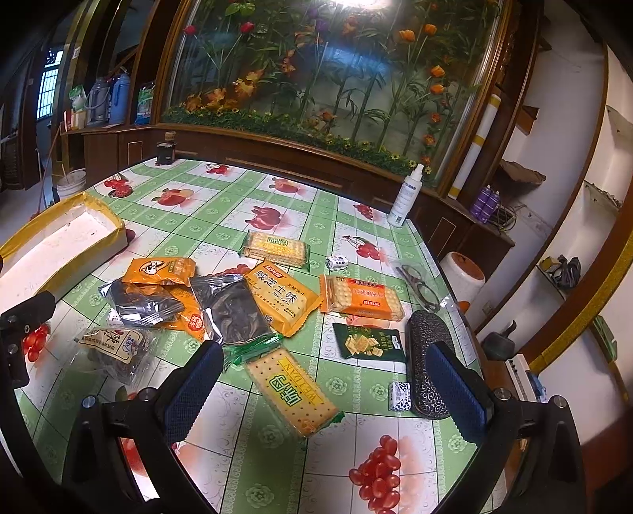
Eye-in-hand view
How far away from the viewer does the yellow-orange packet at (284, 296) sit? 28 cm
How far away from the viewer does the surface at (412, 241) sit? 55 cm
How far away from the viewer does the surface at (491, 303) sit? 132 cm
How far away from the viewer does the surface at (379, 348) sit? 28 cm
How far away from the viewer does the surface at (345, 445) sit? 18 cm
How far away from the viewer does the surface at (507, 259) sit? 127 cm
